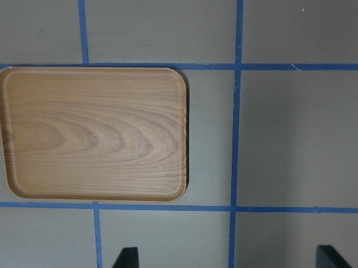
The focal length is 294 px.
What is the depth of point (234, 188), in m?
0.50
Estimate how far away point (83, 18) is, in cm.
45.1
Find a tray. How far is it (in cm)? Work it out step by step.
Position in the image: (95, 131)
Opposite edges: (93, 199), (94, 67)
Apparent span = √((94 - 93)² + (199 - 67)²) = 132 px
Actual span ≈ 22.2 cm
Distance = focal length · actual span / apparent span = 294 · 22.2 / 132 = 49.4 cm
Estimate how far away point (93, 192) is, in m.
0.51
